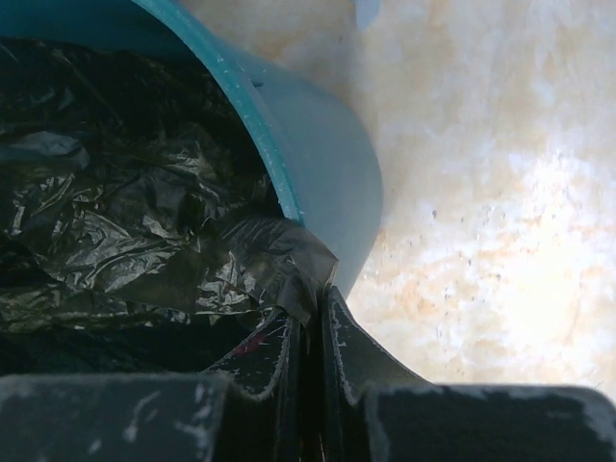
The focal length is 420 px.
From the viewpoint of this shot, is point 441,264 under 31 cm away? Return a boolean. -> False
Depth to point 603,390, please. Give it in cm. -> About 37.5 cm
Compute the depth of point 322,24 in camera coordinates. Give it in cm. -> About 37.6 cm
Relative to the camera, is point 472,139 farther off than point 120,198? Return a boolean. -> True
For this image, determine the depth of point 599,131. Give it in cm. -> About 32.7 cm
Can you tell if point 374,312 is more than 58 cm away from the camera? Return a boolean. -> False
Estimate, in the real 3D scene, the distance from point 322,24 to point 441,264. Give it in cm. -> About 24.8 cm
